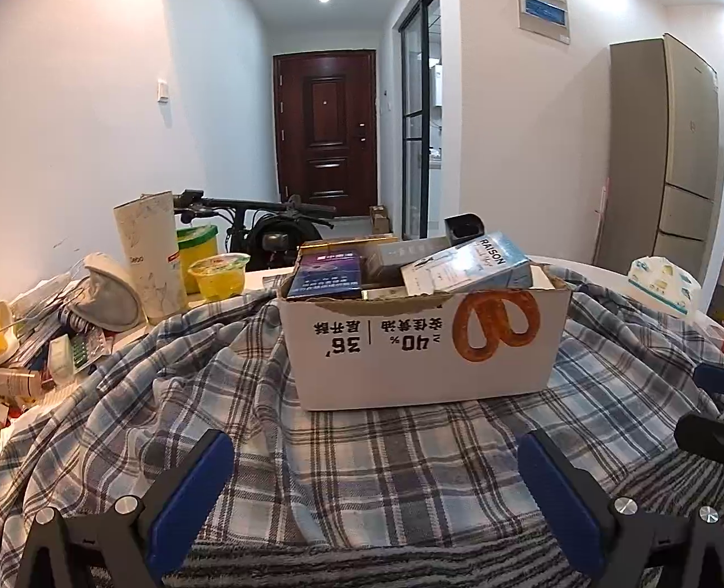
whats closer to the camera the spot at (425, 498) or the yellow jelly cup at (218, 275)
the spot at (425, 498)
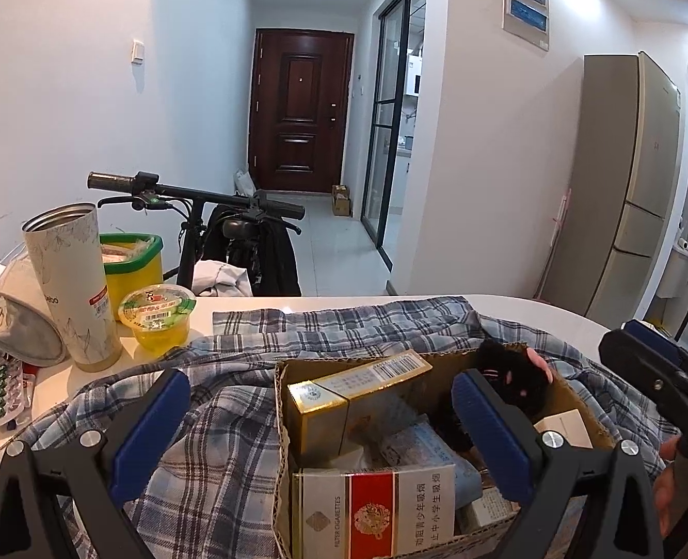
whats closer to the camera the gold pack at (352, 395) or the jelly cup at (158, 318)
the gold pack
